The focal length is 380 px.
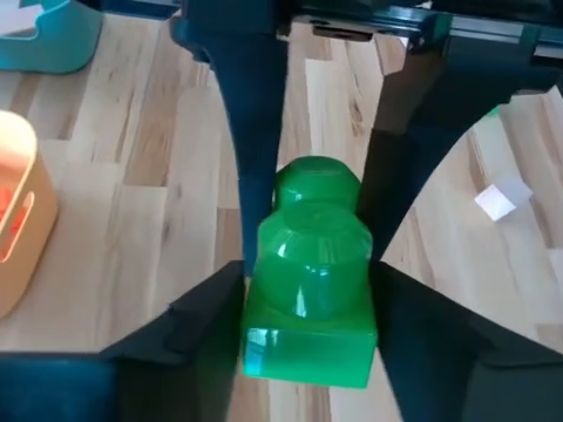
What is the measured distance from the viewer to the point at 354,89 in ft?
1.378

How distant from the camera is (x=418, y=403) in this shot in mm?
78

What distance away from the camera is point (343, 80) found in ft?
1.389

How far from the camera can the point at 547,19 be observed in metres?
0.105

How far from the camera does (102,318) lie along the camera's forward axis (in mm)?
277

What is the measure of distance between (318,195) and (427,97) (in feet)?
0.135

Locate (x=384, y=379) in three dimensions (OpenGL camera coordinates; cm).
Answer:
(7.8, -12.8, -28.6)

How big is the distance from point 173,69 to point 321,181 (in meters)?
0.334

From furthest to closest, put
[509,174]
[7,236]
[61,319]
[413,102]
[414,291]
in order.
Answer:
1. [509,174]
2. [61,319]
3. [7,236]
4. [413,102]
5. [414,291]

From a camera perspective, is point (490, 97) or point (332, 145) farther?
point (332, 145)

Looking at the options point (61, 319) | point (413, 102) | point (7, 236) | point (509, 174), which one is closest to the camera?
point (413, 102)

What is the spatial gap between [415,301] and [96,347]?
0.852ft

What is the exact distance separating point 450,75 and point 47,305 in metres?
0.298

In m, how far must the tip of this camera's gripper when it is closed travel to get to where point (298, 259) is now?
0.024

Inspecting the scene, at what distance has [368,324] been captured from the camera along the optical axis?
3.60 inches

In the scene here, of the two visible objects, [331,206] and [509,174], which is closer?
[331,206]

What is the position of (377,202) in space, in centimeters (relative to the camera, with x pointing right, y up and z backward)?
(3.0, 0.3, -12.1)

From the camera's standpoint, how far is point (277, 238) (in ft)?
0.303

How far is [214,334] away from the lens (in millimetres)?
68

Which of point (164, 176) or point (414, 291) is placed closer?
point (414, 291)

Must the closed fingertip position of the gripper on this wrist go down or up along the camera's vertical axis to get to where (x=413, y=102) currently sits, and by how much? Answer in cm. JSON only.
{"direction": "up", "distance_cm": 5.1}

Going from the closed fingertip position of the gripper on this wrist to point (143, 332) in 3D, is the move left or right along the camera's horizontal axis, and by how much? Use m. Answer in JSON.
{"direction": "left", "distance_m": 0.033}

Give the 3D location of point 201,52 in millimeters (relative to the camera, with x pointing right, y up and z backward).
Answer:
(-22, 43, -103)

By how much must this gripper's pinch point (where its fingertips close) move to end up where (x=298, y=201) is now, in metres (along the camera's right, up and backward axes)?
(-0.004, 0.023, -0.008)

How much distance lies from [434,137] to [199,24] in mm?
72

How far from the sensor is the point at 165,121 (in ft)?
1.199

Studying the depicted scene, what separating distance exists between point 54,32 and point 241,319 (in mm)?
346
